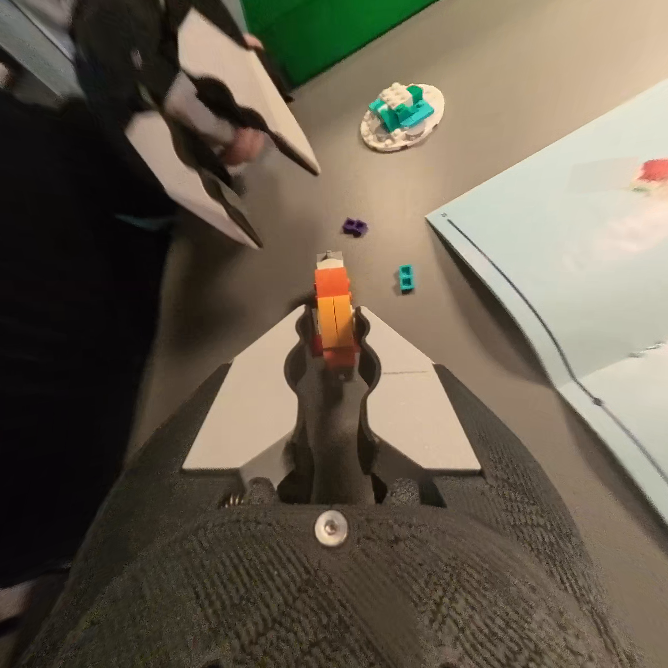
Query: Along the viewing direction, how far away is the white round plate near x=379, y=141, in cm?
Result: roughly 21.9 cm
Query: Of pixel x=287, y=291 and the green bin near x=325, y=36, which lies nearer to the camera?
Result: pixel x=287, y=291
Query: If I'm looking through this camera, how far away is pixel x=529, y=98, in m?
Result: roughly 0.188 m
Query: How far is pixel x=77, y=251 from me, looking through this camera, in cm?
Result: roughly 20.4 cm
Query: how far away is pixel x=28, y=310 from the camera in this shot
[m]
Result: roughly 0.173 m
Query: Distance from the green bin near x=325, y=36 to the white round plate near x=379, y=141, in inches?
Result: roughly 5.4 in
